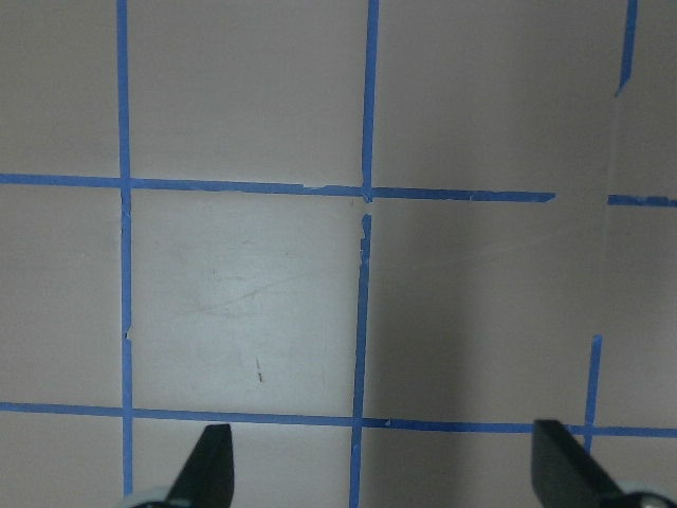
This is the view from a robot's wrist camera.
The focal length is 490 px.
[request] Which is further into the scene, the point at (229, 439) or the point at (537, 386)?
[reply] the point at (537, 386)
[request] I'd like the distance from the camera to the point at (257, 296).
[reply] approximately 49.7 cm
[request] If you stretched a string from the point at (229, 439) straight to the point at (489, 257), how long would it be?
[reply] approximately 39.4 cm
